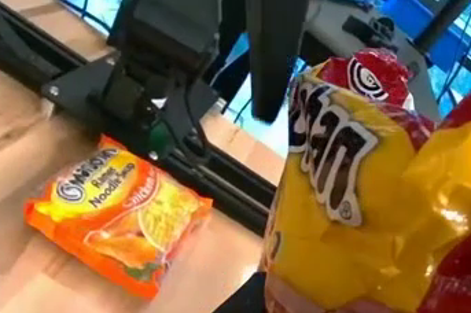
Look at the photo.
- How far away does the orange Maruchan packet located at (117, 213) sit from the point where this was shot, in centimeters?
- The orange Maruchan packet located at (117, 213) has a depth from the camera of 34.1cm.
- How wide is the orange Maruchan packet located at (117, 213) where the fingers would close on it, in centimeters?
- The breadth of the orange Maruchan packet located at (117, 213) is about 10.3cm.
